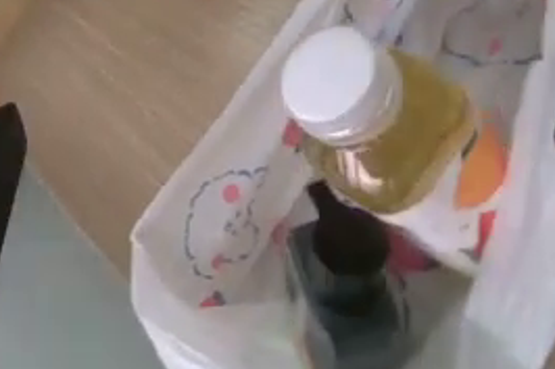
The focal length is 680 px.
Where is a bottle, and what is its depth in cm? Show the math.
Pixel: (399, 149)
Edges: (354, 203), (441, 75)
Apparent size = √((441 - 354)² + (203 - 75)²) = 155 px
Actual size ≈ 6.1 cm
Distance = focal length × actual size / apparent size = 680 × 6.1 / 155 = 26.8 cm
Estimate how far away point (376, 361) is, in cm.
32.0
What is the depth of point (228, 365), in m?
0.347
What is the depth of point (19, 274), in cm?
163.4
